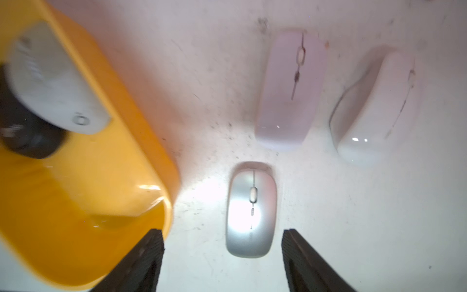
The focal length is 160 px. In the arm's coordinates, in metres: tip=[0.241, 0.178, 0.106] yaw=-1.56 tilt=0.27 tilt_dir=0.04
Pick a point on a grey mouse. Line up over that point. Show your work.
Grey mouse: pixel (252, 207)
Spot straight below the gripper: (228, 170)
Offset right in the picture ≈ 0.030 m
Offset up in the picture ≈ -0.038 m
Picture right, in the arm's axes = (cos(yaw), sin(yaw)) = (cos(-1.56), sin(-1.56)) = (0.011, -1.000)
Picture up, in the arm's axes = (-sin(yaw), cos(yaw)) = (1.000, 0.011)
Move = offset right × picture right + offset up × picture up = 0.030 × (0.011, -1.000) + (-0.038) × (1.000, 0.011) = (-0.038, -0.030) m
New position = tip + move = (0.241, 0.178) + (-0.038, -0.030) = (0.203, 0.148) m
Length of the move = √((-0.038)² + (-0.030)²) = 0.048 m
Lined up before the move (within 0.02 m)? 0.048 ≥ 0.02, so no
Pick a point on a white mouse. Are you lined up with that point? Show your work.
White mouse: pixel (294, 69)
Spot straight below the gripper: (228, 170)
Offset right in the picture ≈ 0.069 m
Offset up in the picture ≈ 0.107 m
Picture right, in the arm's axes = (cos(yaw), sin(yaw)) = (cos(-1.56), sin(-1.56)) = (0.011, -1.000)
Picture up, in the arm's axes = (-sin(yaw), cos(yaw)) = (1.000, 0.011)
Move = offset right × picture right + offset up × picture up = 0.069 × (0.011, -1.000) + 0.107 × (1.000, 0.011) = (0.108, -0.068) m
New position = tip + move = (0.241, 0.178) + (0.108, -0.068) = (0.349, 0.110) m
Length of the move = √(0.108² + (-0.068)²) = 0.128 m
Lined up (within 0.02 m)? 0.128 ≥ 0.02, so no
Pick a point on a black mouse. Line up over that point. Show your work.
Black mouse: pixel (42, 134)
Spot straight below the gripper: (228, 170)
Offset right in the picture ≈ -0.196 m
Offset up in the picture ≈ 0.045 m
Picture right, in the arm's axes = (cos(yaw), sin(yaw)) = (cos(-1.56), sin(-1.56)) = (0.011, -1.000)
Picture up, in the arm's axes = (-sin(yaw), cos(yaw)) = (1.000, 0.011)
Move = offset right × picture right + offset up × picture up = -0.196 × (0.011, -1.000) + 0.045 × (1.000, 0.011) = (0.043, 0.196) m
New position = tip + move = (0.241, 0.178) + (0.043, 0.196) = (0.284, 0.374) m
Length of the move = √(0.043² + 0.196²) = 0.201 m
Lined up before the move (within 0.02 m)? 0.201 ≥ 0.02, so no
